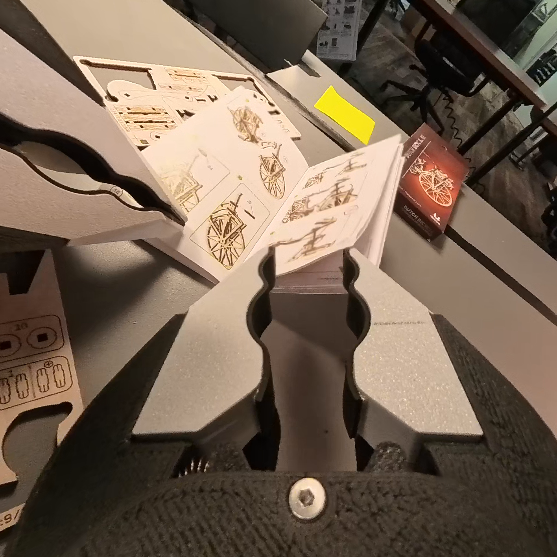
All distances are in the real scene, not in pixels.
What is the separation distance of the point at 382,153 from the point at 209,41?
24.6cm

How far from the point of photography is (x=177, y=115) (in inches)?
10.06

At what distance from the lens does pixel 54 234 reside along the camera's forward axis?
0.12m

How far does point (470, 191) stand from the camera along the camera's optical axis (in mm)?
449

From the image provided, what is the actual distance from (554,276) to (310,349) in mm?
445

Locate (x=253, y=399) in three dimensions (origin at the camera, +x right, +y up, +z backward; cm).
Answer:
(-0.5, -2.7, -7.1)

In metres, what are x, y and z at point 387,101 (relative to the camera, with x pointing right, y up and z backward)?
(0.861, 1.372, -2.393)

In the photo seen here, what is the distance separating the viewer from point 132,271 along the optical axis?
17.5 cm

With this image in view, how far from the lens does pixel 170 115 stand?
0.25 m

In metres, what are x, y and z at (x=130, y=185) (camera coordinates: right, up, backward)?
(-0.066, 0.042, -0.153)

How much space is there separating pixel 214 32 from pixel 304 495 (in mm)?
537

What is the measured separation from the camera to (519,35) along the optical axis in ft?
14.18

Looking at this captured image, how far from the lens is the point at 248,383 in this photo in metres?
0.07

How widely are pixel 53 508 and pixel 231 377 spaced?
36mm

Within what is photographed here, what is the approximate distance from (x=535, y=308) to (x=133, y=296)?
413 millimetres

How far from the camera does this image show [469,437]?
0.06 metres

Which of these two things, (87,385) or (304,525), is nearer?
(304,525)

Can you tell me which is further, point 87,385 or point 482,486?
point 87,385

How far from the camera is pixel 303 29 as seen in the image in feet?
1.33
